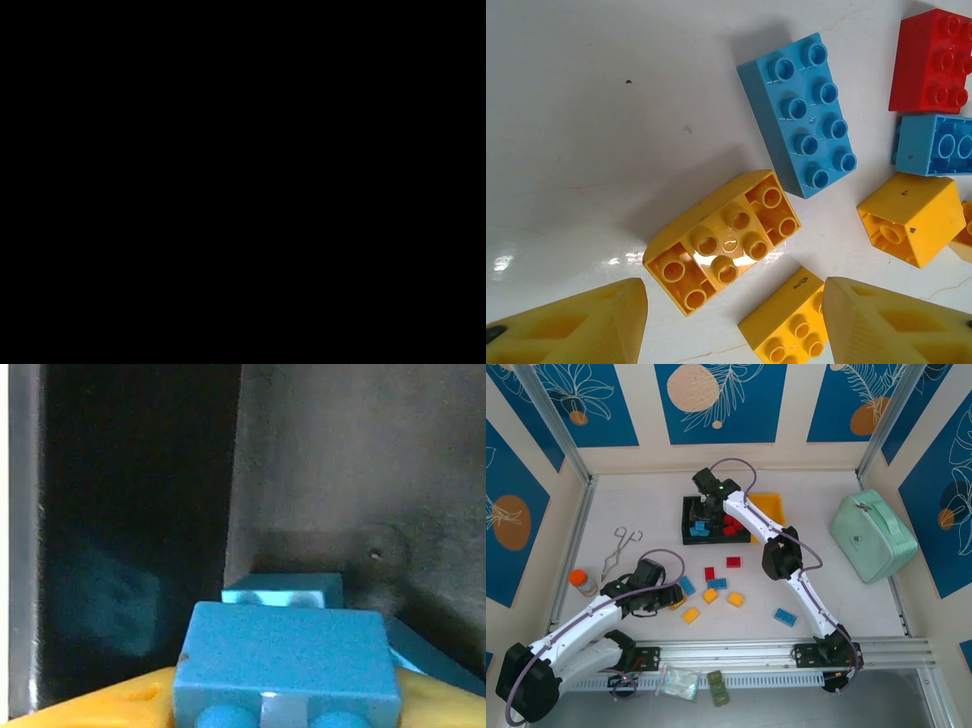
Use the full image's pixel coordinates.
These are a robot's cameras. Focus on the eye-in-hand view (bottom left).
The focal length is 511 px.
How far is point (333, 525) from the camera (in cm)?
15.4
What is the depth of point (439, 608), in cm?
14.4
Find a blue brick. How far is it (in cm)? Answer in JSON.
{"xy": [285, 672], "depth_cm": 7.3}
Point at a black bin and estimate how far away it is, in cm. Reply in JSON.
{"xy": [433, 420], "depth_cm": 13.8}
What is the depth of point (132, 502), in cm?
12.1
